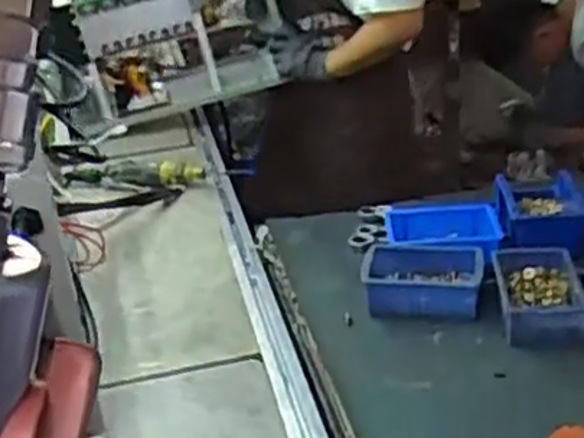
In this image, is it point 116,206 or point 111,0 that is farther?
point 111,0

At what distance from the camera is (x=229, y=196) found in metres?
1.53

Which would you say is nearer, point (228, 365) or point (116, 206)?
point (228, 365)

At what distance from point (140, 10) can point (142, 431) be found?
3.407 ft

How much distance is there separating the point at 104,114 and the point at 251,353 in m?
0.88

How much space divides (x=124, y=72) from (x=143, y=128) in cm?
14.6

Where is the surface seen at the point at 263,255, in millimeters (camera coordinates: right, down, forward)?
(-41, 53, 1325)

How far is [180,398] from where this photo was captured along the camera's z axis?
1.04 m

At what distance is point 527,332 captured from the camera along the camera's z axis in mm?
1008

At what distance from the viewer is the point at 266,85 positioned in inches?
76.81

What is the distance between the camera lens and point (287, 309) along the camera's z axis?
3.807ft

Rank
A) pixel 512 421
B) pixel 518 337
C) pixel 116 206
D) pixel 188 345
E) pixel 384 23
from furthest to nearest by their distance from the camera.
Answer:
pixel 384 23 > pixel 116 206 > pixel 188 345 > pixel 518 337 > pixel 512 421

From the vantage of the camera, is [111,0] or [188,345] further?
[111,0]

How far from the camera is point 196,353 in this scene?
112.6 cm

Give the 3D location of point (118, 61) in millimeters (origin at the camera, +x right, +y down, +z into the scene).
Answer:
(-351, -321, 1874)

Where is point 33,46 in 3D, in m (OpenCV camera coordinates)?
(-0.047, -0.031, 0.169)

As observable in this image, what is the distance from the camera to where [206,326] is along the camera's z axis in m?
1.13

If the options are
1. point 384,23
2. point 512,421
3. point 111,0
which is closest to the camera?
point 512,421

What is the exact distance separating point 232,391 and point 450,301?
27.7cm

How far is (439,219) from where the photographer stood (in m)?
1.23

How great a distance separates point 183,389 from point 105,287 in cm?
24.6

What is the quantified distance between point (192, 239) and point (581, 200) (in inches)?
22.48

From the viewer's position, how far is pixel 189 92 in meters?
1.91
